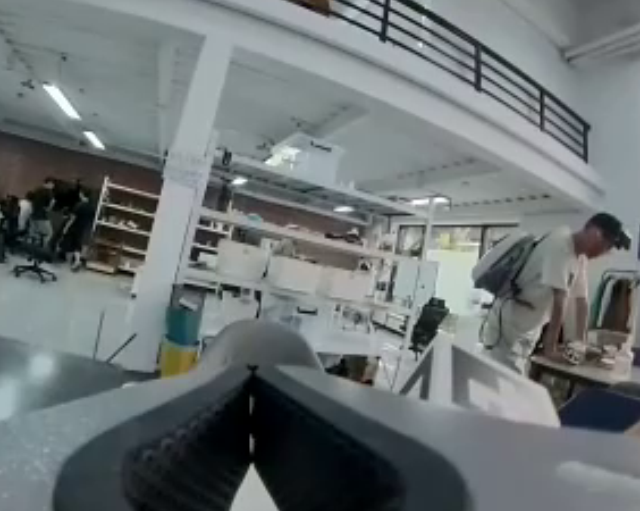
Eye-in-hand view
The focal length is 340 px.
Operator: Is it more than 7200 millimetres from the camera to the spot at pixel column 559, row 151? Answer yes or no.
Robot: no
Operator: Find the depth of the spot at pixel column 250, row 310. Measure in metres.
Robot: 2.883 metres
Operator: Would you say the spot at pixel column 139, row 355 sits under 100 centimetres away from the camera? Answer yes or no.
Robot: no
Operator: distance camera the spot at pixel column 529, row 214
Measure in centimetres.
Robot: 556.2 centimetres
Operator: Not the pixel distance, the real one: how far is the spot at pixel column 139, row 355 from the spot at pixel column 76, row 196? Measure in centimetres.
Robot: 463.4 centimetres
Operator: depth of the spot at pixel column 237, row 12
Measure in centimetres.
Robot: 207.2 centimetres
